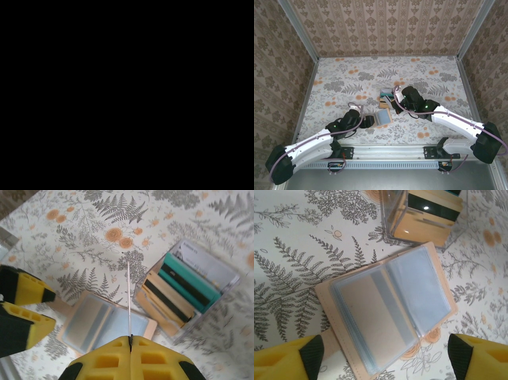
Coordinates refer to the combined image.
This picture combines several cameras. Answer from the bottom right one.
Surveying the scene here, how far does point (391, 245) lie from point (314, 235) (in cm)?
9.0

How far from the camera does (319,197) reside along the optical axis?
16.2 cm

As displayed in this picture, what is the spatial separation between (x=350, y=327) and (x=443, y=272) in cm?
14.3

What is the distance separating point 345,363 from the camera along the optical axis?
0.461ft

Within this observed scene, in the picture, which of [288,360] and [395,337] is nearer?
[288,360]

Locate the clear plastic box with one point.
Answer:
[424, 214]

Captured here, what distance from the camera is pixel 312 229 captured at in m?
0.15

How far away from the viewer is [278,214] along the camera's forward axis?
139 millimetres

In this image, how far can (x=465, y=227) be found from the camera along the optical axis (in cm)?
28.4

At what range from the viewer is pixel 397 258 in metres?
0.18

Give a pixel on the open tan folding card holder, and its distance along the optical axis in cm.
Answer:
[384, 312], 16.1 cm

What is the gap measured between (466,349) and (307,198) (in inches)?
7.31

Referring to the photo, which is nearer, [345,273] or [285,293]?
[285,293]

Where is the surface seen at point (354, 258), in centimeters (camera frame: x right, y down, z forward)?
(-3.0, -2.9, 16.7)

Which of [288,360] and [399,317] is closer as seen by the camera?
[288,360]

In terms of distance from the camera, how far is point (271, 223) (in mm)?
136

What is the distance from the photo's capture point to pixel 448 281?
232mm

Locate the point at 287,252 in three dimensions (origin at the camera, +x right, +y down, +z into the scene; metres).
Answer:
(-0.084, -0.029, 0.137)
